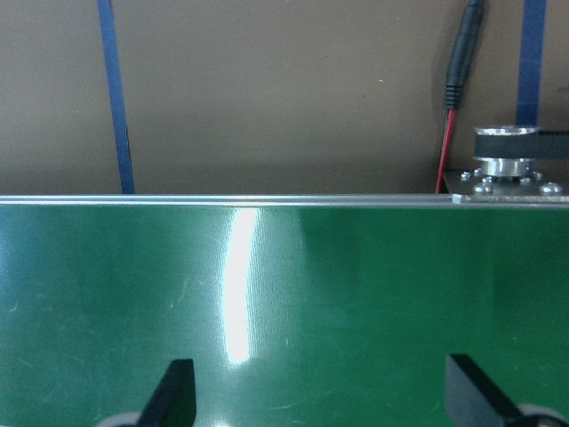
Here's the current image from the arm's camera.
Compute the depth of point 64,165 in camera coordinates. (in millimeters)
The camera is 295 millimeters from point 64,165.

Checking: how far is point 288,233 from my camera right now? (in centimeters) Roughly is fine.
It's about 19 centimeters away.

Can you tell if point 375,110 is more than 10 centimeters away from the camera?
Yes

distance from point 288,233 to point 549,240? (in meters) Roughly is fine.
My estimate is 0.10 meters.

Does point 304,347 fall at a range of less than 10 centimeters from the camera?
No

